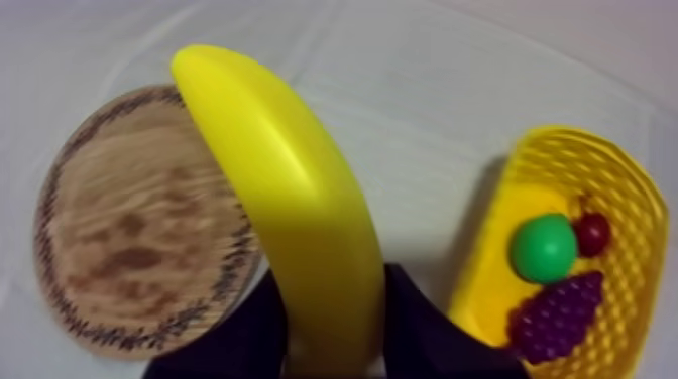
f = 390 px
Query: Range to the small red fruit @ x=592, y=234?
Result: 321 mm
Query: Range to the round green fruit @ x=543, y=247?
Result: 298 mm
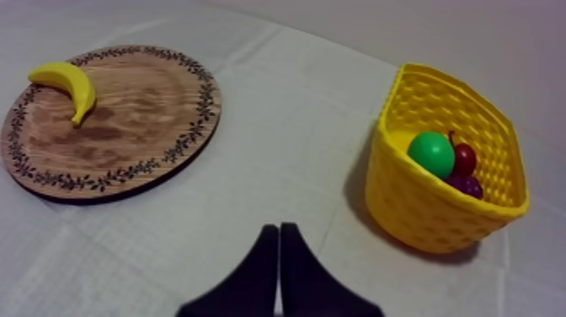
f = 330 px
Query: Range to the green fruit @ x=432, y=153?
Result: 346 mm
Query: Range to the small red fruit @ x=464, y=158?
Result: 384 mm
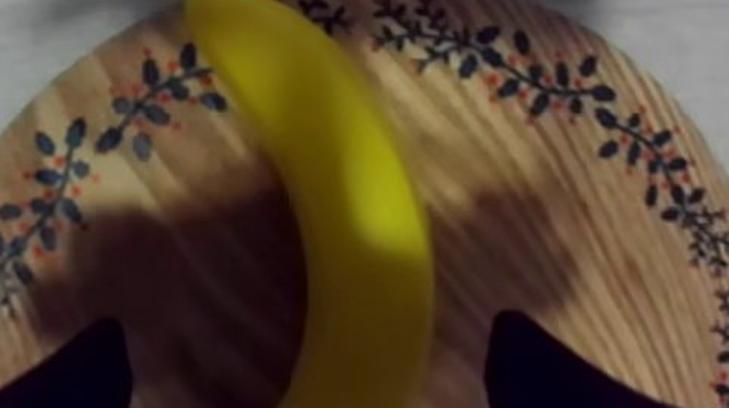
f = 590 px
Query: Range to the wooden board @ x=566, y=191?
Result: 169 mm
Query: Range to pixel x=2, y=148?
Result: 141 mm
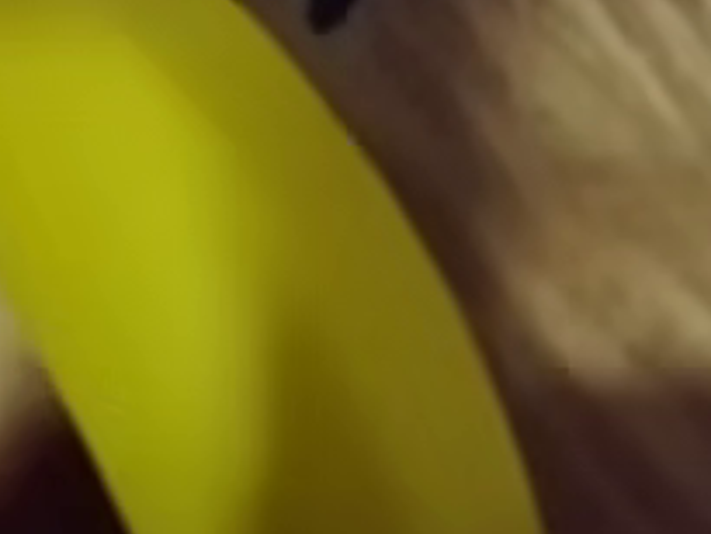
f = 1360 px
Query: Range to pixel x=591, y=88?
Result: 129 mm
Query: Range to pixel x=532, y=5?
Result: 128 mm
